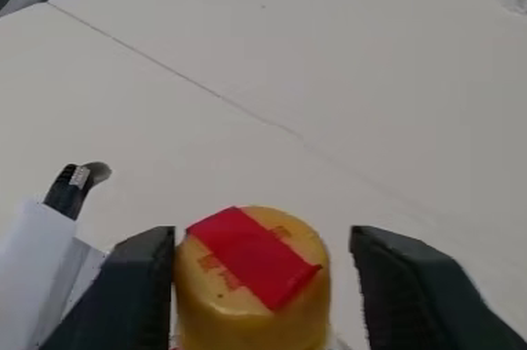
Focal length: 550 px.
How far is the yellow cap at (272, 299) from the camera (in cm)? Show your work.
Physical size ≈ 2.5 cm
Edges: (177, 299), (329, 299)
Apparent size = 329 - 177 = 152 px
Depth = focal length · physical size / apparent size = 550 · 2.5 / 152 = 9.0 cm
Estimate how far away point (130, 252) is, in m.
0.083
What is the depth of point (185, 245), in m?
0.094
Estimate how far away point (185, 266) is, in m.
0.090
